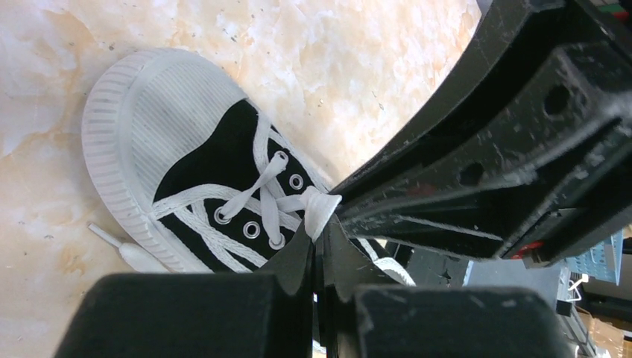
Depth to the point at (86, 31), please.
Options: 26.5 centimeters | 16.1 centimeters | 9.8 centimeters | 43.5 centimeters
16.1 centimeters

Depth to the point at (101, 260), please.
Options: 16.4 centimeters | 11.4 centimeters | 23.4 centimeters | 8.0 centimeters
16.4 centimeters

Depth to the point at (584, 38), please.
Options: 8.5 centimeters | 3.5 centimeters | 2.2 centimeters | 5.5 centimeters
8.5 centimeters

Depth to the point at (538, 156), please.
Options: 18.6 centimeters | 8.6 centimeters
8.6 centimeters

